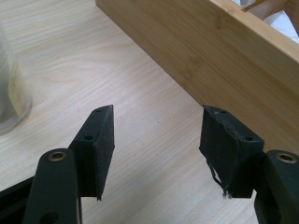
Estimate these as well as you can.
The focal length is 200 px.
<question>quick check: point (22,16) or the tea bag located at (1,86) closer to cam?</question>
<answer>The tea bag located at (1,86).</answer>
<question>Given point (146,138) and point (297,130), return the one farther from the camera.</question>
<answer>Point (146,138).</answer>
<question>Looking at this photo, what's the depth of point (225,62) in inches?</question>
<answer>5.2 inches.</answer>
<question>Give me the depth of point (294,10). (Unit: inches)</question>
<answer>6.2 inches.</answer>
<question>Please report the distance between the lens and point (48,73). (Unit: inches)</question>
<answer>6.5 inches.</answer>
<question>What's the range from the camera to point (218,84) in inches?</question>
<answer>5.8 inches.</answer>
<question>distance point (225,62) and the tea bag located at (1,86)
(Unit: inches)</question>
<answer>5.3 inches.</answer>
